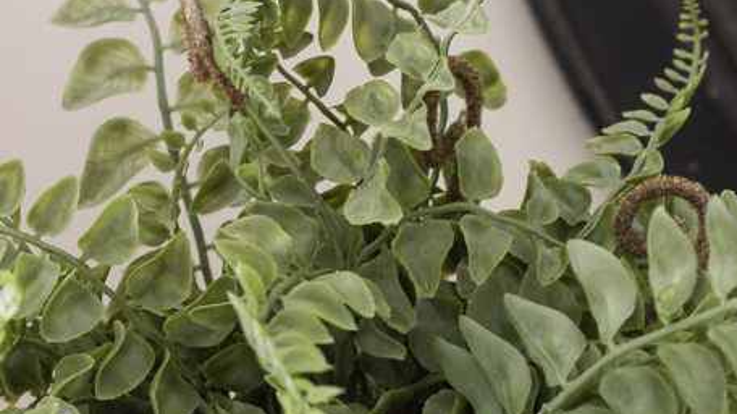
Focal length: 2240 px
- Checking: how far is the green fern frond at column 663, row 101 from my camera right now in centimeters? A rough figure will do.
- 65 cm
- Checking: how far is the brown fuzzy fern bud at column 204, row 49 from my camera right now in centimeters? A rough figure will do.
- 54 cm
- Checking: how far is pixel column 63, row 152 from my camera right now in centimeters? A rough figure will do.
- 74 cm
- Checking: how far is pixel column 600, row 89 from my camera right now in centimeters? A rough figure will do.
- 73 cm
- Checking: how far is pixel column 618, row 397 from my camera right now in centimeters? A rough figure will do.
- 53 cm
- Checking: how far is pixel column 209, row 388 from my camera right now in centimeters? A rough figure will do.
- 57 cm
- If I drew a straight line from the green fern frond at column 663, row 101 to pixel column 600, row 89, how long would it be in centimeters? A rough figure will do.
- 8 cm
